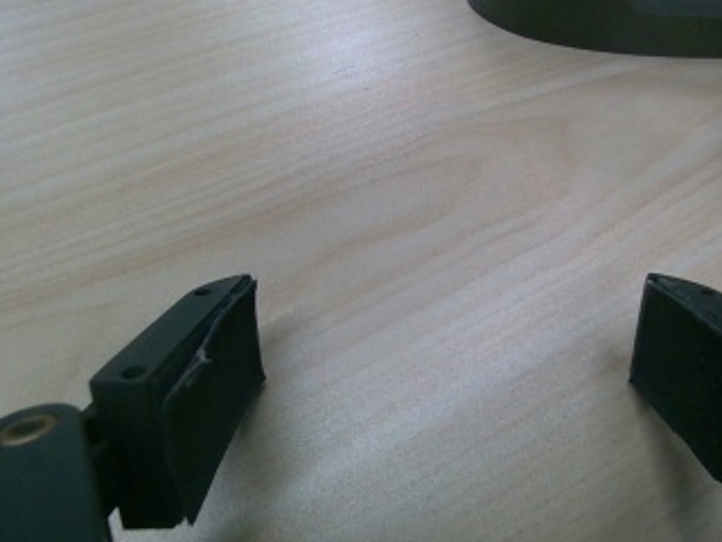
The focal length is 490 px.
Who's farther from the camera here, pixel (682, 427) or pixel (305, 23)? pixel (305, 23)
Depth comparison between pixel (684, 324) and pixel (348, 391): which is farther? pixel (348, 391)
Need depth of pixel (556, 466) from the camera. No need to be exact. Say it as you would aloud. ninety-one millimetres
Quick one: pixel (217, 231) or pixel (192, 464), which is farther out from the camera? pixel (217, 231)
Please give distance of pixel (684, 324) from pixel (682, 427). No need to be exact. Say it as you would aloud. seventeen millimetres
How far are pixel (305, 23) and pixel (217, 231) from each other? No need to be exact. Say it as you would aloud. eighty-three millimetres
